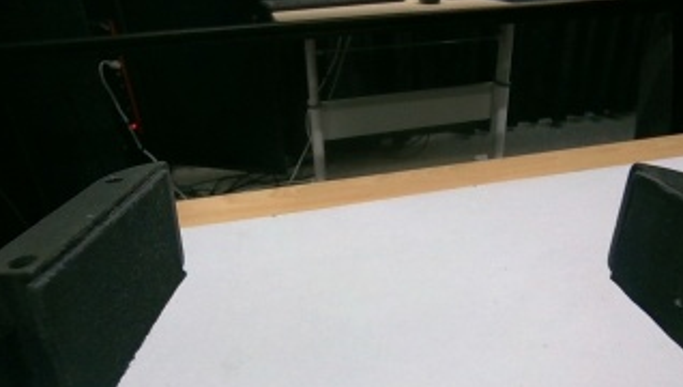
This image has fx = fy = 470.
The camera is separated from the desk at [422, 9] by 1.338m.
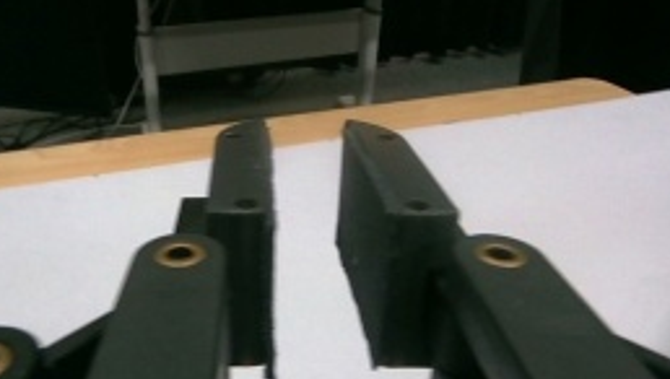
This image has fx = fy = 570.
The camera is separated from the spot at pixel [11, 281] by 0.324m.
